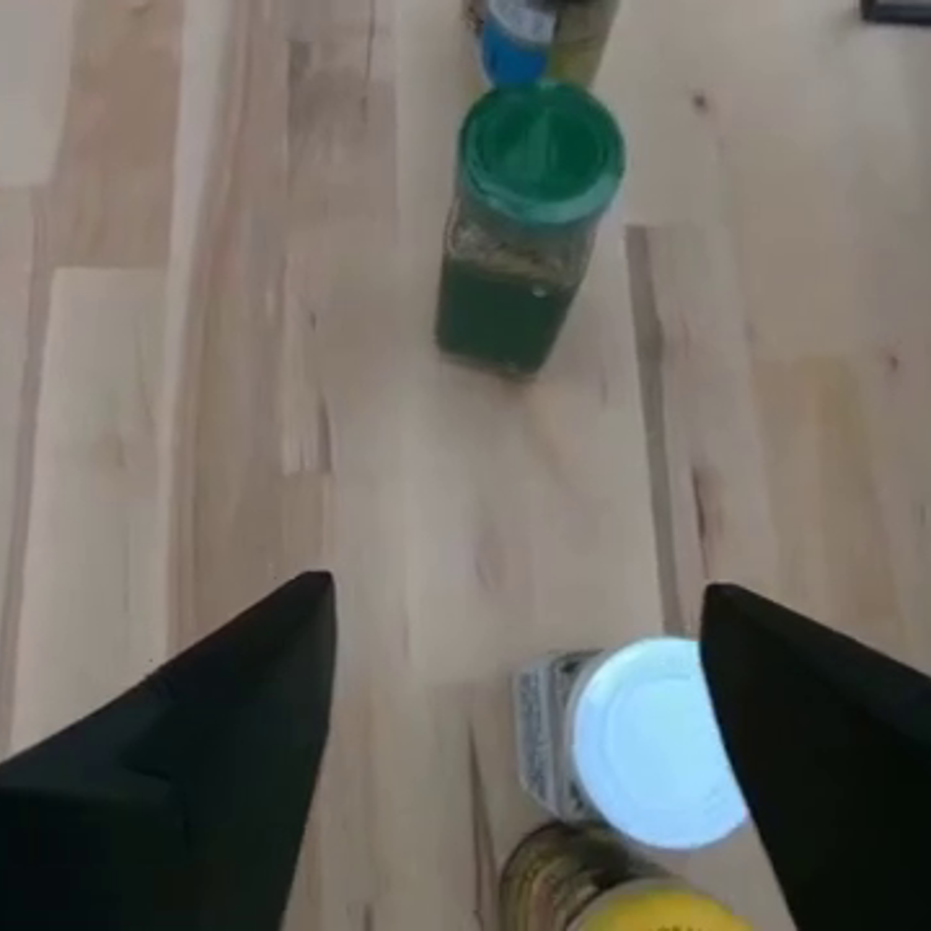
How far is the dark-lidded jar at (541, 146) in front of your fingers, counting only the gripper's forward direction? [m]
0.141 m
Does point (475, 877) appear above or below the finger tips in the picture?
Below
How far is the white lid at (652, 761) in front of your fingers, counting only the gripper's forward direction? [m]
0.052 m
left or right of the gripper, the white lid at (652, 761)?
Right
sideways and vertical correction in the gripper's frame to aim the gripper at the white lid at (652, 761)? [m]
Right: 0.034 m, down: 0.067 m
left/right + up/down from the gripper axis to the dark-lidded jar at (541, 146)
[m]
Right: 0.015 m, up: 0.059 m
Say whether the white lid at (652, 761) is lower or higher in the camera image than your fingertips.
Lower
